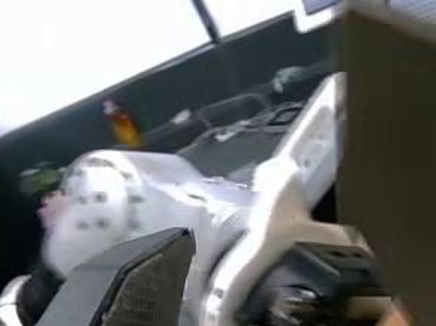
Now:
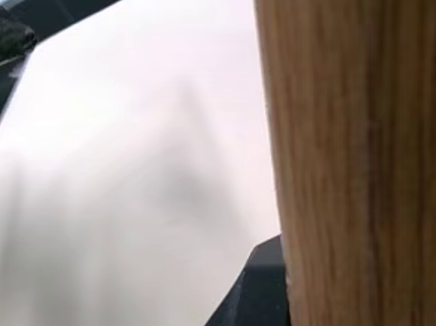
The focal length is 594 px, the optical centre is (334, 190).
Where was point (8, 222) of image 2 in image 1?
out of view
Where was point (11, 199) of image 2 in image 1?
out of view
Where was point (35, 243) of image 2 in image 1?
out of view
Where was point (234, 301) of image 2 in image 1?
on the gripper
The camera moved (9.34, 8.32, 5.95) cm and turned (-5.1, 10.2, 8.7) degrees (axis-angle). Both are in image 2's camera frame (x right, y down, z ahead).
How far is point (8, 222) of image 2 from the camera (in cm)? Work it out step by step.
In image 1: out of view, so can't triangulate
Depth by eye ≈ 34.0 cm
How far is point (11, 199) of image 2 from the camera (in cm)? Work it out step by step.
In image 1: out of view, so can't triangulate
Depth by eye ≈ 36.2 cm
